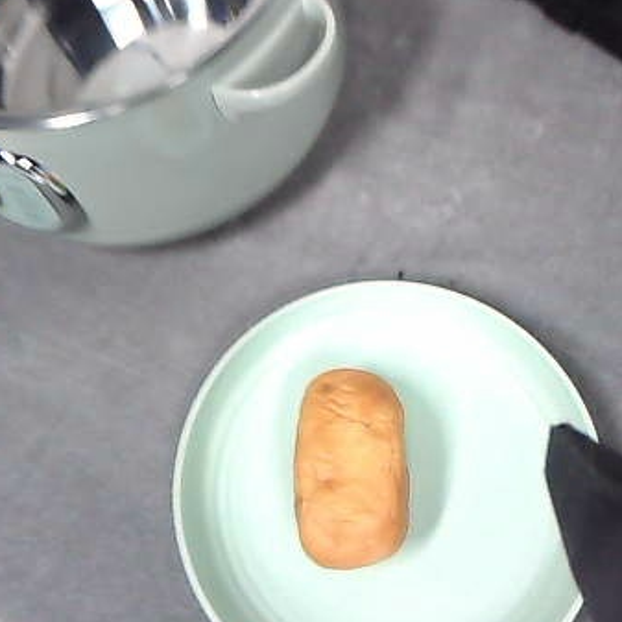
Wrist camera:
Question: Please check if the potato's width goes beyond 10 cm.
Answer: No.

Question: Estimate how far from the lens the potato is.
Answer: 36.9 cm.

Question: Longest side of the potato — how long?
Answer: 8.7 cm.

